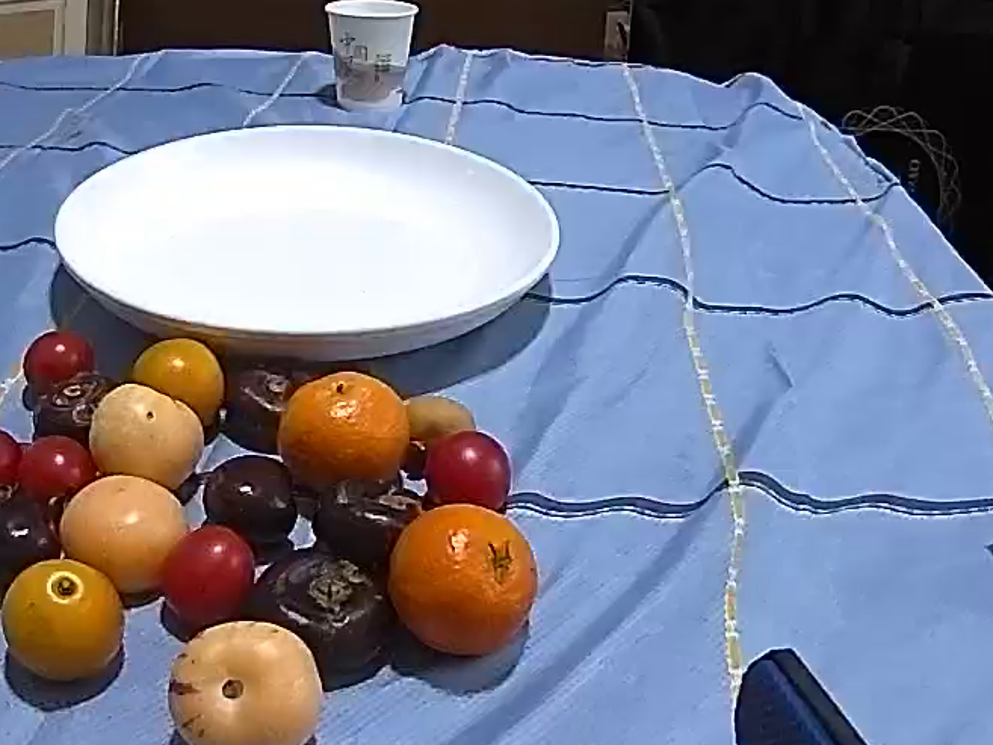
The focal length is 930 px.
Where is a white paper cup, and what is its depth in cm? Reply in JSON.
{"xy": [365, 29], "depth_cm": 68.2}
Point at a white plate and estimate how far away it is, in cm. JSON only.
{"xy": [256, 241], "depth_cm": 50.5}
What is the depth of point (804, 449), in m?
0.35
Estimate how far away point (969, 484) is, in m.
0.34
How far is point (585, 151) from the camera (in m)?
0.66
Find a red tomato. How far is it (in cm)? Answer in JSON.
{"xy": [206, 574], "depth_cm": 27.7}
